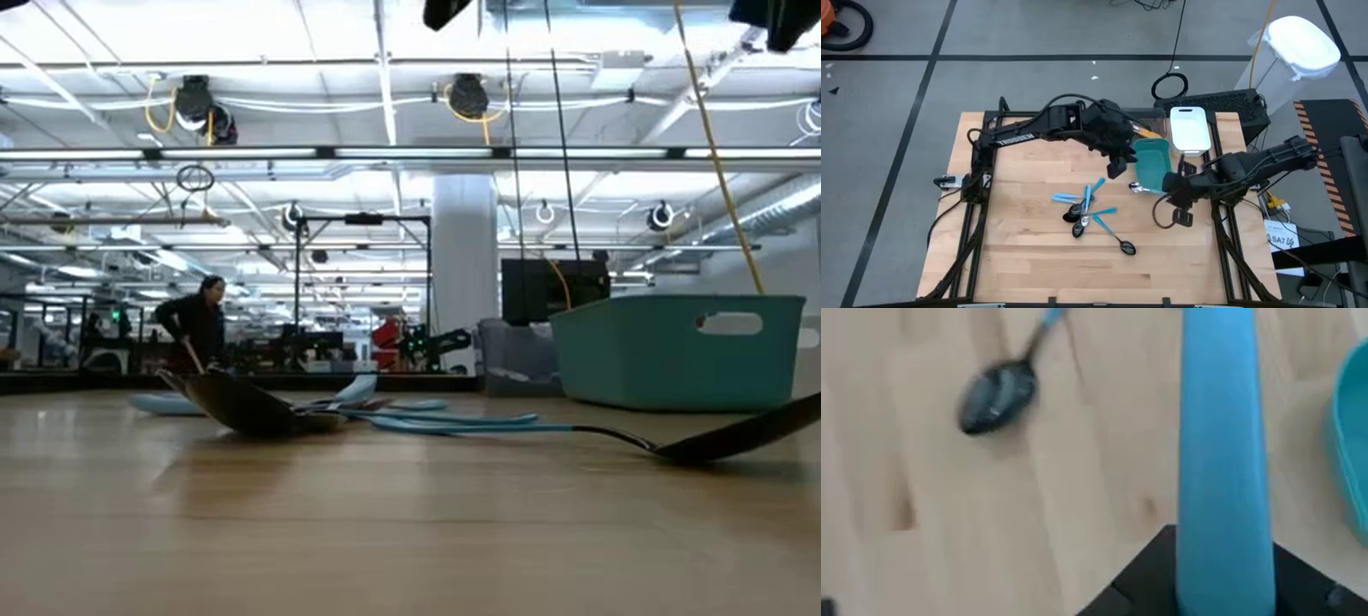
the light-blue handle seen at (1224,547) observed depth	6.9 centimetres
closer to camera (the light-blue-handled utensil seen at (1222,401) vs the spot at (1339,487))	the light-blue-handled utensil seen at (1222,401)
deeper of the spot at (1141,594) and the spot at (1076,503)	the spot at (1076,503)
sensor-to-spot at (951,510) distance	35.4 centimetres
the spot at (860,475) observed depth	37.2 centimetres
